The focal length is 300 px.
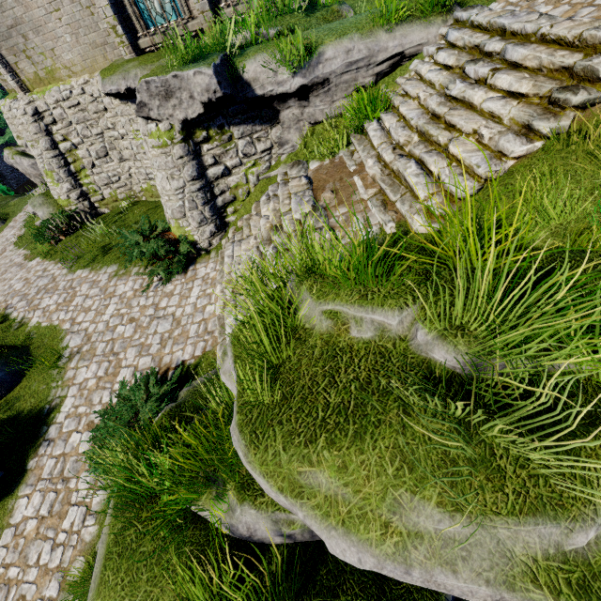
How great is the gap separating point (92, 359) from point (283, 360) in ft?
23.9

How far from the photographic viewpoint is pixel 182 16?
991 cm

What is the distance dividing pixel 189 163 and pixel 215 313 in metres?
4.10

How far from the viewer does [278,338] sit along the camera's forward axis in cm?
307

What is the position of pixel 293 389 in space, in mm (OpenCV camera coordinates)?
(-58, 726, 2459)

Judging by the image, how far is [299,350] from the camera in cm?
276

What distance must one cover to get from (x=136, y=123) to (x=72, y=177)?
424cm

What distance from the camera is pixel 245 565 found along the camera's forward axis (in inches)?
112

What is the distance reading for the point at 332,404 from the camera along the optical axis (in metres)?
2.17

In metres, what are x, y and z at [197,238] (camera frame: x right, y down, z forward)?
(-3.08, -1.84, 8.99)

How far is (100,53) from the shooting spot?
10562 millimetres

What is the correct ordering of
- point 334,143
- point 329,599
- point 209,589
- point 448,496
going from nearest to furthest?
point 448,496, point 329,599, point 209,589, point 334,143

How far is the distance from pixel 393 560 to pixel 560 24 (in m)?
6.67

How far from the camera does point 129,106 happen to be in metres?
10.6

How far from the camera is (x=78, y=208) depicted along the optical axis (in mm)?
13336

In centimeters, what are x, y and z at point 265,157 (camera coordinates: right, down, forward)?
(-100, -408, 857)

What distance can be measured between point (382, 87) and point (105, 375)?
9.59m

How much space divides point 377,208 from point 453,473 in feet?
14.9

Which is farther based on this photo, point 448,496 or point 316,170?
point 316,170

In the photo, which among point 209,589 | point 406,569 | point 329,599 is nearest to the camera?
point 406,569

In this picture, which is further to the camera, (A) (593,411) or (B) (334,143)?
(B) (334,143)

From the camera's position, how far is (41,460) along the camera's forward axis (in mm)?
6367

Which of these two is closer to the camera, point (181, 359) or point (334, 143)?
point (181, 359)
